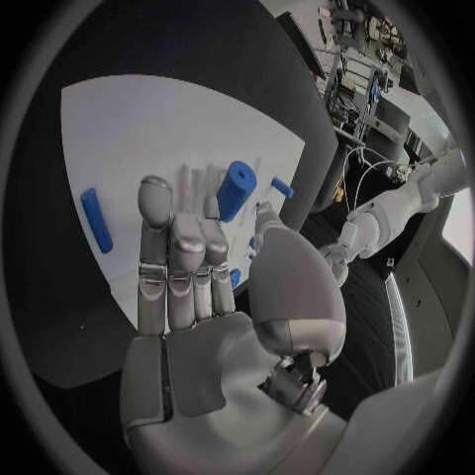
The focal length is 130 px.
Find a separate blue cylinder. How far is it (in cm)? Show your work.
Pixel: (239, 182)
Edges: (221, 185), (246, 198)
Size in pixels = √((246 − 221)² + (198 − 185)²) = 28 px
Actual size ≈ 3.0 cm
Distance from the camera = focal length × actual size ÷ size in pixels = 130 × 3.0 ÷ 28 = 13.9 cm
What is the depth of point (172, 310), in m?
0.085
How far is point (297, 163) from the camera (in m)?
0.276
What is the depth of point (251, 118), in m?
0.140
